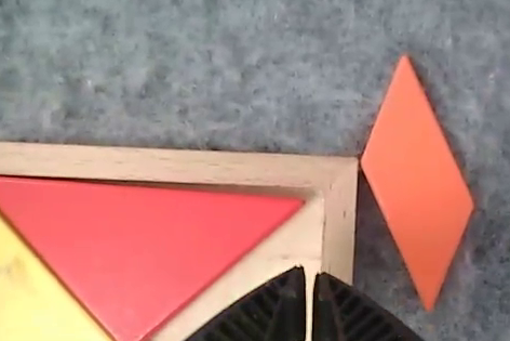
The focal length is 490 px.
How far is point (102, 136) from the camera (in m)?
0.154
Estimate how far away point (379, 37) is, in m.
0.153
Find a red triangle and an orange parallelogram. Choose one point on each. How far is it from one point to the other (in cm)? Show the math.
Red triangle: at (141, 244), depth ≈ 14.3 cm
Orange parallelogram: at (417, 185), depth ≈ 14.9 cm
Difference in the image plane ≈ 8.3 cm
Depth difference = 14.9 - 14.3 = 0.6 cm
Straight-line distance = √(difference in the image plane² + depth difference²) = √(8.3² + 0.6²) = 8.3 cm
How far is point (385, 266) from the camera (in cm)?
15.5
